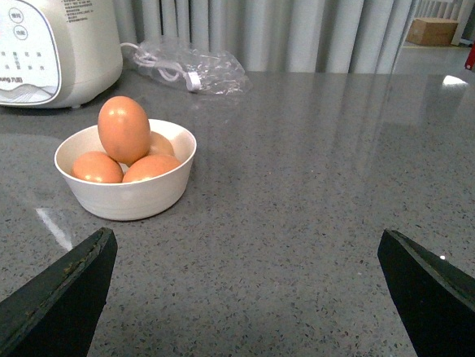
In this image, would the white bowl seen at (137, 200) be right or left of the white egg cooker seen at (37, 37)?
(A) left
(B) right
(B) right
Would going 70 cm forward take the gripper's fingertips beyond the white egg cooker seen at (37, 37)?
(A) Yes
(B) No
(A) Yes
Would a robot that picked up the white egg cooker seen at (37, 37) and carried it to the white bowl seen at (137, 200) need to move it farther from the camera or closer to the camera?
(A) farther
(B) closer
(B) closer
